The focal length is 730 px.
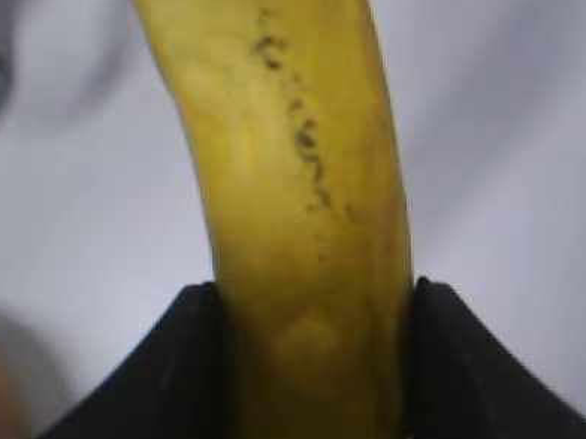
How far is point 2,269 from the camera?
32.8 centimetres

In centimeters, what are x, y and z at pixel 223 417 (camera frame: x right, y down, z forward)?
(-1.1, 3.0, 11.5)

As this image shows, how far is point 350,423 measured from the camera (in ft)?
0.361

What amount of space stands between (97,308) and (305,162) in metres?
0.247

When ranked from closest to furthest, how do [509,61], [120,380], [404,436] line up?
[120,380]
[404,436]
[509,61]

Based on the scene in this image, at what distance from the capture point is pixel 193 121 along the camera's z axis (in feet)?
0.343

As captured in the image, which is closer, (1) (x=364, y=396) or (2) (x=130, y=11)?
(1) (x=364, y=396)

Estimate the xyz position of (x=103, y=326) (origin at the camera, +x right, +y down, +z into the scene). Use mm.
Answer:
(-82, 46, 327)

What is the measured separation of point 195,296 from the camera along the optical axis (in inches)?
4.44

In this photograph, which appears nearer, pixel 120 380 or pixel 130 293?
pixel 120 380

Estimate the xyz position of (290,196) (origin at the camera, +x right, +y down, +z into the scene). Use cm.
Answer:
(0.0, -0.3, 10.0)

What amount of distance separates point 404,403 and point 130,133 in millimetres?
234

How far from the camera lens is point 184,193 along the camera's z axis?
32.2 cm

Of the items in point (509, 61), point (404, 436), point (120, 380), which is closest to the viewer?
point (120, 380)

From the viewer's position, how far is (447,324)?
0.331 ft

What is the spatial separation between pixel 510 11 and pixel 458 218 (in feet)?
0.304

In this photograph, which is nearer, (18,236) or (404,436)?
(404,436)

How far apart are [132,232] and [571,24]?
21.1cm

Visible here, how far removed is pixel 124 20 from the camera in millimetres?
320

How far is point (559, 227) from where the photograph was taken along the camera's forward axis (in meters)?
0.314

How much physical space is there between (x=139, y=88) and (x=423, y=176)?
0.130m

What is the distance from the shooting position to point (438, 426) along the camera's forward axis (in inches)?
3.93
